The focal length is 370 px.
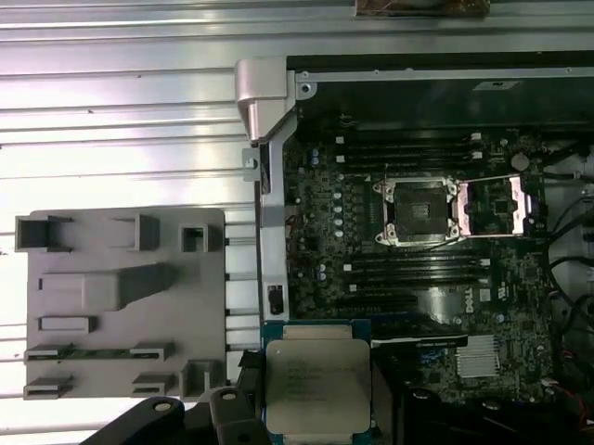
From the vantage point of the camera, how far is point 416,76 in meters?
0.26

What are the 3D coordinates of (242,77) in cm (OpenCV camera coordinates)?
(-3.8, -10.5, 25.6)

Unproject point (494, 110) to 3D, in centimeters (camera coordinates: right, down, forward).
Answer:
(19.4, -11.5, 35.8)

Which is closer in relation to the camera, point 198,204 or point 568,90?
point 568,90

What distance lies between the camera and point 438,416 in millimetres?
101

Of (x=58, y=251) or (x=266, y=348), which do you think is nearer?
(x=266, y=348)

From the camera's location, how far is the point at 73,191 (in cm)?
41.4

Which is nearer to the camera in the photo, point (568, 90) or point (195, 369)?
point (568, 90)

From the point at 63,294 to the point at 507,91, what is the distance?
0.48m

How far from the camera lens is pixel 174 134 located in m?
0.42

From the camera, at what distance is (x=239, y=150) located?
42.1 cm

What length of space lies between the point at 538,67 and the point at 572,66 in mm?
24

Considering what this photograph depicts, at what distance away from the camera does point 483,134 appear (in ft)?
1.34

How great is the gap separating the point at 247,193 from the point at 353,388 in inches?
11.99

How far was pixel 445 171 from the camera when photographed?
40.5 centimetres

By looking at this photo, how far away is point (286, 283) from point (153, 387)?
23.9 cm

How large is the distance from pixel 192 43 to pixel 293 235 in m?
0.26

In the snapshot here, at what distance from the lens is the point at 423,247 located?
40.2 cm

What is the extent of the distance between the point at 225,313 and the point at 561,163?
1.406ft

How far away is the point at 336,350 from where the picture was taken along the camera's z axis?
0.14 metres

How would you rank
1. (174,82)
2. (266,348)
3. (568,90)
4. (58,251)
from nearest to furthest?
(266,348), (568,90), (58,251), (174,82)

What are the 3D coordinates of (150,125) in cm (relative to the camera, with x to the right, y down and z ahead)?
(-16.8, -11.7, 42.1)

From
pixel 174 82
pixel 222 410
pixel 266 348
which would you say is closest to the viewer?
pixel 222 410
